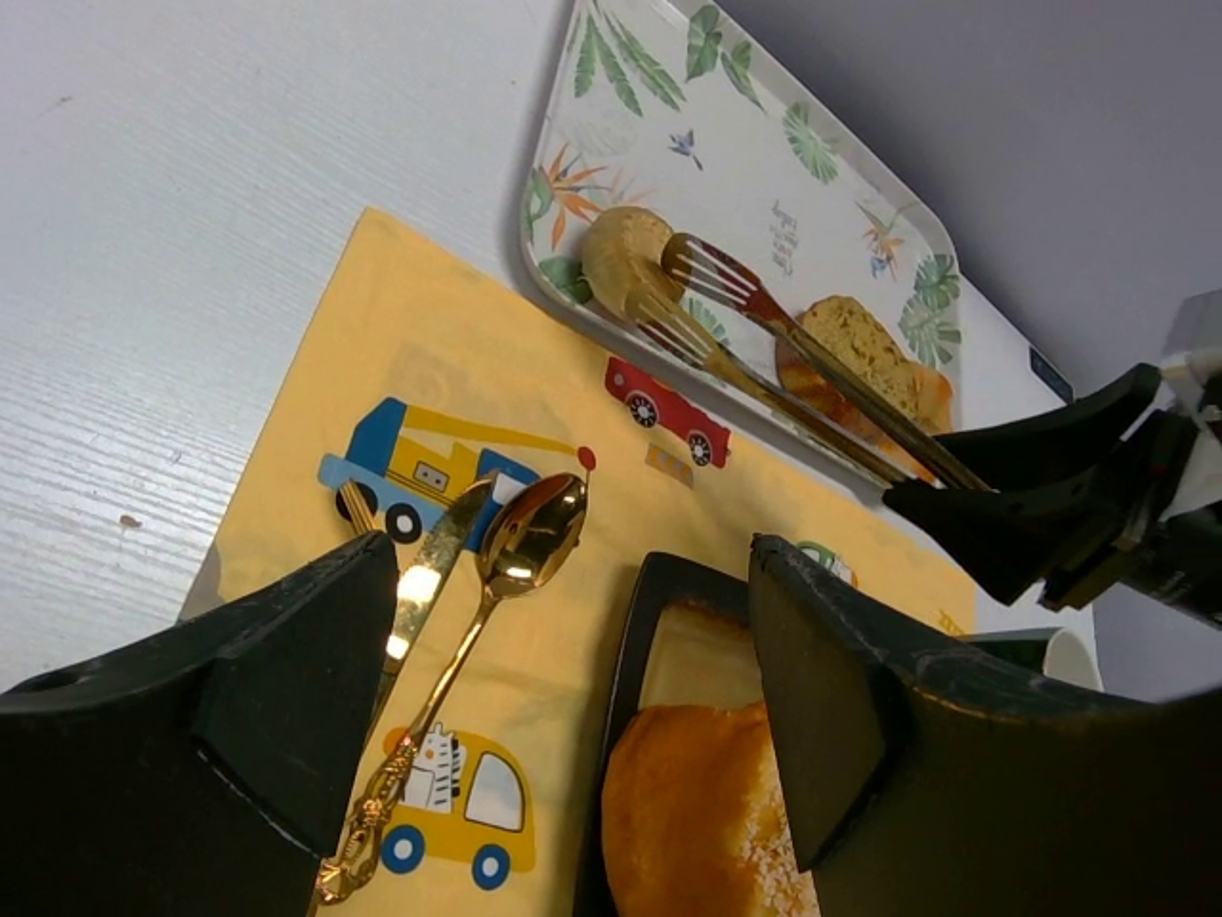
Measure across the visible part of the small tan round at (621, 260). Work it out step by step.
Physical span: about 4.3 cm
Endpoints: (583, 268), (660, 254)
Span in pixels = sqrt((660 - 583)^2 + (268 - 254)^2) = 78 px
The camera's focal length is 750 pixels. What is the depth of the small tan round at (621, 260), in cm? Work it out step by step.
Depth = focal length * physical span / span in pixels = 750 * 4.3 / 78 = 41.3 cm
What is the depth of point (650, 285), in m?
0.408
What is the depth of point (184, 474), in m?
0.288
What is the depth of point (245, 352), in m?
0.312
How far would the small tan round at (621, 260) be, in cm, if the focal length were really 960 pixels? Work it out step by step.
Depth = focal length * physical span / span in pixels = 960 * 4.3 / 78 = 52.9 cm
